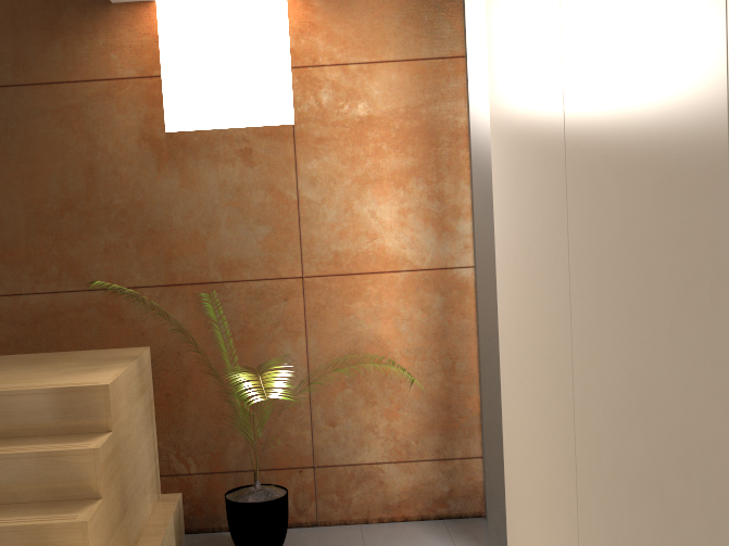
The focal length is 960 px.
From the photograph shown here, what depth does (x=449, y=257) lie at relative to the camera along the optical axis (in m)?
4.58

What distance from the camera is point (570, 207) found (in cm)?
214

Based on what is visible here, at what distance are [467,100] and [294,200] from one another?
914 millimetres

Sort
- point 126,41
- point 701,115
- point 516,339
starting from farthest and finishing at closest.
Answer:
point 126,41, point 516,339, point 701,115

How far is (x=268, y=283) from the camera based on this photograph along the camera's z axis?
4524mm

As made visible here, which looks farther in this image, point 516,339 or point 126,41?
point 126,41

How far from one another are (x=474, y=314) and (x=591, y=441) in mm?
2536

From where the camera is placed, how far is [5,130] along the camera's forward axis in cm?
439

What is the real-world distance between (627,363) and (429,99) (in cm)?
287

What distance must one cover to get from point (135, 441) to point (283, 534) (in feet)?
2.61

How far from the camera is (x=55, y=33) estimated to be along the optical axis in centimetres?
438

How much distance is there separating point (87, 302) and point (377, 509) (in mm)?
1708

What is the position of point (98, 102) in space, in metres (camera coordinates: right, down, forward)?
(-1.23, -0.79, 4.41)

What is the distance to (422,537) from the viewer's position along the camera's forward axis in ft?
14.5

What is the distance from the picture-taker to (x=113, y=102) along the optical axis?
442cm

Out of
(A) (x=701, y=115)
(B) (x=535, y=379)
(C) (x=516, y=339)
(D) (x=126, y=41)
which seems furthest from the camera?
(D) (x=126, y=41)

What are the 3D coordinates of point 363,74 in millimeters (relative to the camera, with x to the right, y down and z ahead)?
(-8, -917, 4493)

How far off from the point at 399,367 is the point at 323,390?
377 mm

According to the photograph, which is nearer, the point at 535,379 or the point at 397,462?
the point at 535,379

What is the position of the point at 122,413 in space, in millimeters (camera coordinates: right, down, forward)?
(-955, 552, 3725)

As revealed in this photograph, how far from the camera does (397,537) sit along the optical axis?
443cm

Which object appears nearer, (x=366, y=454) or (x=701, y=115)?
(x=701, y=115)

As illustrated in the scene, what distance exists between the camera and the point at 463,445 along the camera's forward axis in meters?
4.64
